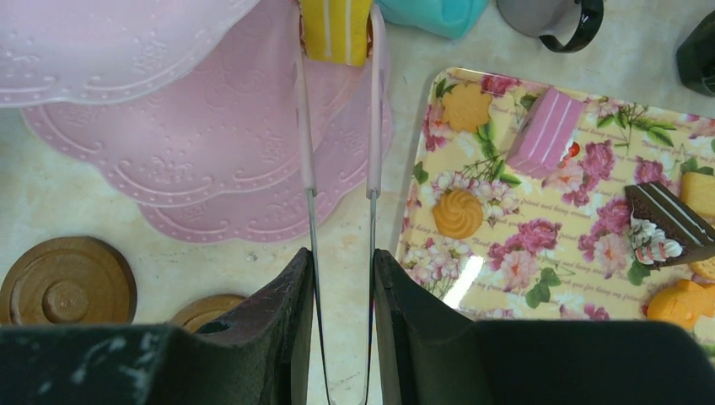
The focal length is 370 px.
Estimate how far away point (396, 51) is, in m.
0.33
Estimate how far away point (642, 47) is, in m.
0.33
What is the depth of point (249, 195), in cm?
31.3
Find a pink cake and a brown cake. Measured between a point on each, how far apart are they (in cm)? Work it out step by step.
Pink cake: at (545, 137), depth ≈ 29.0 cm
Brown cake: at (671, 234), depth ≈ 27.3 cm
Difference in the image plane ≈ 11.7 cm
Depth difference = 29.0 - 27.3 = 1.7 cm
Straight-line distance = sqrt(difference in the image plane^2 + depth difference^2) = sqrt(11.7^2 + 1.7^2) = 11.8 cm
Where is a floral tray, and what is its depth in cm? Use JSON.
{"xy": [545, 266], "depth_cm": 30.8}
